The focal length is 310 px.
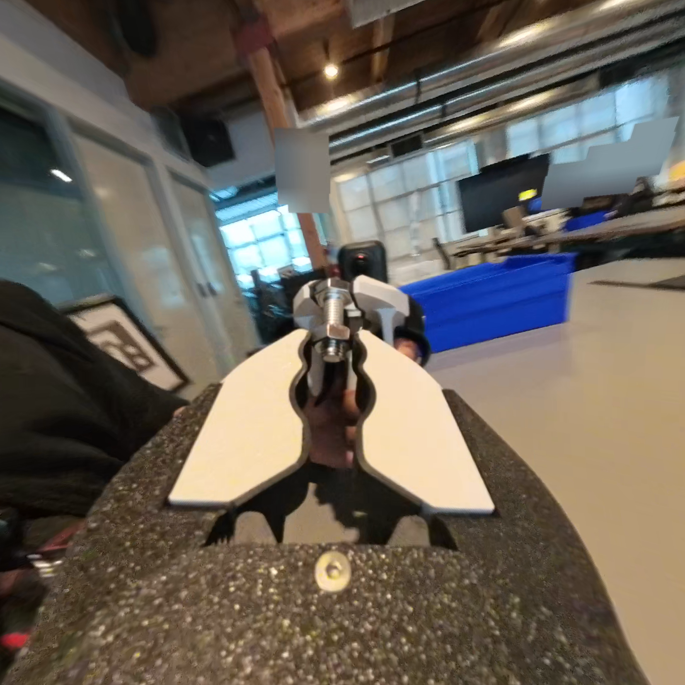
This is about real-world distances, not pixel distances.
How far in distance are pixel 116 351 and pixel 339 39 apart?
441.4 centimetres

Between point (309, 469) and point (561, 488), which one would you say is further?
point (309, 469)

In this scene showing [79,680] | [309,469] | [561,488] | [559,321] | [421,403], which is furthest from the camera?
[559,321]

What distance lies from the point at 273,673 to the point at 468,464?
5.1cm

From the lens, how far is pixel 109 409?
0.318m

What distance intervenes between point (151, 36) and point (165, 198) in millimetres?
1217

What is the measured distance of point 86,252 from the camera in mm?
2214

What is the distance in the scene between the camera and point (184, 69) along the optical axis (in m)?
2.800

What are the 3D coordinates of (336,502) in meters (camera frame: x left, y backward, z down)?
(0.006, -0.246, 0.131)

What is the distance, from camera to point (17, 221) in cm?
187.3

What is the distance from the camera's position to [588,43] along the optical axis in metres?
4.328

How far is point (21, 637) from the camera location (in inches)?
5.42

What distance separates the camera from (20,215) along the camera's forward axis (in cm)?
189.5

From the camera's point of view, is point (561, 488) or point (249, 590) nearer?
point (249, 590)

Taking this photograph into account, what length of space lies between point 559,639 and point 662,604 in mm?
167

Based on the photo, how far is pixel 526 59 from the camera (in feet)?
13.682

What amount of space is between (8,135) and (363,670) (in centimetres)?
308.3

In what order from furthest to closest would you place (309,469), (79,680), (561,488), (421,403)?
(309,469) > (561,488) > (421,403) > (79,680)

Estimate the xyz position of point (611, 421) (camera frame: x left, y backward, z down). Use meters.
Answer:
(-0.219, -0.261, 0.066)

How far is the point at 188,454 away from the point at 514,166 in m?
6.096

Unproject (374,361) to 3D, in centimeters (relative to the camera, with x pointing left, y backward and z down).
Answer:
(-1.0, -10.3, 0.7)

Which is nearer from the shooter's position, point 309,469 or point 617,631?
point 617,631

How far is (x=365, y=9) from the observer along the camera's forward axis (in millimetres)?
2322
